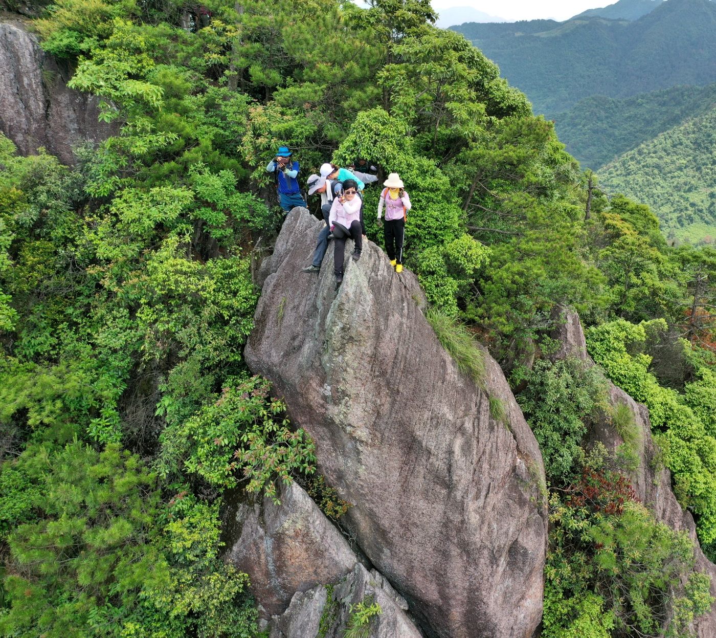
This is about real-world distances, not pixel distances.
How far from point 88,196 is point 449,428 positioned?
559 inches

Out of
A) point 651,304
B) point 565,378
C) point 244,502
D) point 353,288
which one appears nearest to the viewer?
point 353,288

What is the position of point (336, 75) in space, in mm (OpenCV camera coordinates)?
(-769, -8821, 13594)

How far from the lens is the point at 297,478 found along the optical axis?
10.6m

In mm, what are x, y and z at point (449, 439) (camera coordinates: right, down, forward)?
(2460, 3235, 10055)

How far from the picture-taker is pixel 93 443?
11836 millimetres

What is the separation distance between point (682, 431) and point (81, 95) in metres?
28.4

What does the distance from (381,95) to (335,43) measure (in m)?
2.49

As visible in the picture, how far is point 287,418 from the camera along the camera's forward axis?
1076 cm

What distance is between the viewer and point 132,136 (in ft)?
41.6

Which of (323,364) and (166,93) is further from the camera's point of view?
(166,93)

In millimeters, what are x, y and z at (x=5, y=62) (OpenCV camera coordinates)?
(-13309, -9704, 14180)

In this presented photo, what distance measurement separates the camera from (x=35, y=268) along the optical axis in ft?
39.9

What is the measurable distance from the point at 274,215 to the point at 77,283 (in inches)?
279

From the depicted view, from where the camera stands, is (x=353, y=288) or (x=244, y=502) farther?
(x=244, y=502)

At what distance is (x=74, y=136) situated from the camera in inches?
591

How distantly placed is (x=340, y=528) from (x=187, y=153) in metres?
13.2

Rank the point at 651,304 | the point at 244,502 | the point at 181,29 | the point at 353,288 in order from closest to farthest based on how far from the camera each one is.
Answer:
the point at 353,288, the point at 244,502, the point at 181,29, the point at 651,304

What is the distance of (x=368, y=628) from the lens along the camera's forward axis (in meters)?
9.38

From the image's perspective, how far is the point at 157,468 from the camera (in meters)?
10.8

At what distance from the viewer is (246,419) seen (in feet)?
33.9

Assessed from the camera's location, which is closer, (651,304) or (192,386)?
(192,386)

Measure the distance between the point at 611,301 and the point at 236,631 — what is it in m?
21.9
